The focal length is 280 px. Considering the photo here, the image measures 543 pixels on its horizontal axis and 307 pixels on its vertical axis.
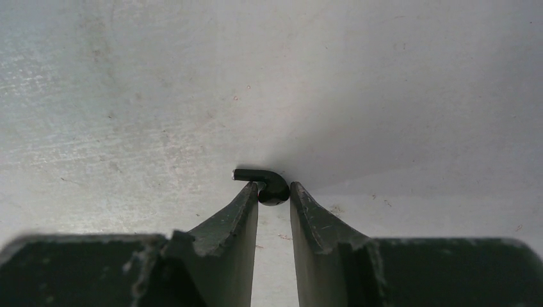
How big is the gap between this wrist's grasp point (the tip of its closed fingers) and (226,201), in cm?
3.0

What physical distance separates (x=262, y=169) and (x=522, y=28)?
0.415 feet

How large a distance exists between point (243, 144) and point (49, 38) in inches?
4.02

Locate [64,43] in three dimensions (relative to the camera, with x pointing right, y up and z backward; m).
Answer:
(-0.098, 0.052, -0.127)

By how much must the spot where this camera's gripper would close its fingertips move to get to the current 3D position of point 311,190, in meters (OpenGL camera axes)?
(0.021, -0.002, -0.001)

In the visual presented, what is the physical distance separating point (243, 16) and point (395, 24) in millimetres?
63

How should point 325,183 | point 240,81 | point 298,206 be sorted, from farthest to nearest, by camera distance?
point 325,183 > point 240,81 > point 298,206

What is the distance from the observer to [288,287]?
0.613 feet

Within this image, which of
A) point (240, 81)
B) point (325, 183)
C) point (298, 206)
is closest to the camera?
point (298, 206)

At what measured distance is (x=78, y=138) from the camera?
14.9 centimetres

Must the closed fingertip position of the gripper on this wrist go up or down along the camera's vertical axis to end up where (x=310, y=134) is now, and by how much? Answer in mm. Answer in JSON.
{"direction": "up", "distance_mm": 27}

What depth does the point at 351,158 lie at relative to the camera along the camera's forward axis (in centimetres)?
14.0

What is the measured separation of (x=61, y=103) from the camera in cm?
14.1

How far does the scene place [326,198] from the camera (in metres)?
0.152

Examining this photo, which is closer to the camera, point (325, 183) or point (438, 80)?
point (438, 80)

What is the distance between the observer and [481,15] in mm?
108

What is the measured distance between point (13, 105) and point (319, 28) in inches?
6.36

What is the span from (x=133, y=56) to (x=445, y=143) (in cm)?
15.4

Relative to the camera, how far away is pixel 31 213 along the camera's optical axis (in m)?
0.177

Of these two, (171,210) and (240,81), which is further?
(171,210)

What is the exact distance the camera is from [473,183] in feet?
0.461

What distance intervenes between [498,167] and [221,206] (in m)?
0.146

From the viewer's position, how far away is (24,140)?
153 millimetres

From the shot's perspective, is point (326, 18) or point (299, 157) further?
point (299, 157)

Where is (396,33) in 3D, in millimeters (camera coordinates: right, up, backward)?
(51, 50, -113)

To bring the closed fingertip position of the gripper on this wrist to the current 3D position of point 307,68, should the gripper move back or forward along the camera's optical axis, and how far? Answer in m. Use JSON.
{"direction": "back", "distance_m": 0.027}

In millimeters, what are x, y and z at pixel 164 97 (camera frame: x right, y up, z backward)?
(-53, 28, -135)
